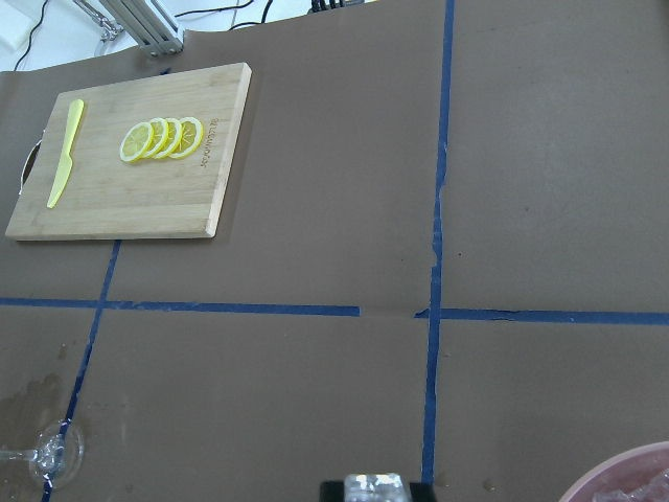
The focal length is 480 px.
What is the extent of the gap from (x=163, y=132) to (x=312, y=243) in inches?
10.06

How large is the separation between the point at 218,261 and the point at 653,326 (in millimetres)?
419

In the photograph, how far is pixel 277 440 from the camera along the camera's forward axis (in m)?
0.448

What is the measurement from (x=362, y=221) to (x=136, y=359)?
29.1cm

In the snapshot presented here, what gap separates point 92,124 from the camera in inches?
26.84

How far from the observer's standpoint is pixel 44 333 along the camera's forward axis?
0.591 metres

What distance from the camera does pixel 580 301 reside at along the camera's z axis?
407 millimetres

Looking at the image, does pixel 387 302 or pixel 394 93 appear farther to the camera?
pixel 394 93

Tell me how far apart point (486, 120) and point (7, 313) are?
63.2cm

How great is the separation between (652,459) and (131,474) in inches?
17.79

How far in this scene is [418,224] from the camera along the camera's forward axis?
48.1 centimetres

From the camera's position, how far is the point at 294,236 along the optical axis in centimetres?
52.4

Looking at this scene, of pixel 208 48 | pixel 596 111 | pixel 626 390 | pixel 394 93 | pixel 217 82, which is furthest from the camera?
pixel 208 48

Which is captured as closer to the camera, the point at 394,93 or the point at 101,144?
the point at 394,93

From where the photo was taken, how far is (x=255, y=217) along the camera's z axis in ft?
1.808

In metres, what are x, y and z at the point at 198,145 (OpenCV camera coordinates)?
(-0.170, -0.128, 0.597)

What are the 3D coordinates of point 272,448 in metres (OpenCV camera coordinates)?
(-0.059, 0.184, 0.447)

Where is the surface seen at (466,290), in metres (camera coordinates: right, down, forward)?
(0.120, 0.037, 0.442)

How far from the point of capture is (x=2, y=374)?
1.931 ft

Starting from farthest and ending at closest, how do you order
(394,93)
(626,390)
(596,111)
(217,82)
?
1. (217,82)
2. (394,93)
3. (596,111)
4. (626,390)

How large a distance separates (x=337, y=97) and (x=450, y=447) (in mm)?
397

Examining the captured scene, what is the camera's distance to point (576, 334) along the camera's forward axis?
39.9 cm

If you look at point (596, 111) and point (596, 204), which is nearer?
point (596, 204)
